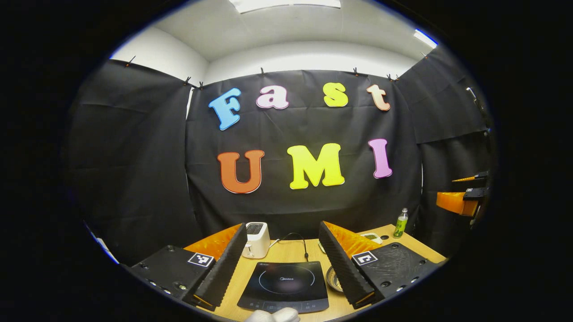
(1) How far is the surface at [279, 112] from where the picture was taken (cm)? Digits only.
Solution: 86.4
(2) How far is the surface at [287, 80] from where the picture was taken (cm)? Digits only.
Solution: 87.6
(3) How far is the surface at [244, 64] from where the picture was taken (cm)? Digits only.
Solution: 106.0
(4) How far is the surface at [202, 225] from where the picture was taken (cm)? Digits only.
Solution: 79.7
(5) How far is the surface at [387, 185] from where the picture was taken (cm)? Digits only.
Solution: 78.0
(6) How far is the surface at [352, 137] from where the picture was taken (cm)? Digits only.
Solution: 84.7
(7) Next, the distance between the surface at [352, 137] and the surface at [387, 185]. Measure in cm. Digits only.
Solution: 45.2
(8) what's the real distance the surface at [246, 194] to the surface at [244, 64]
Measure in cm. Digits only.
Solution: 137.2
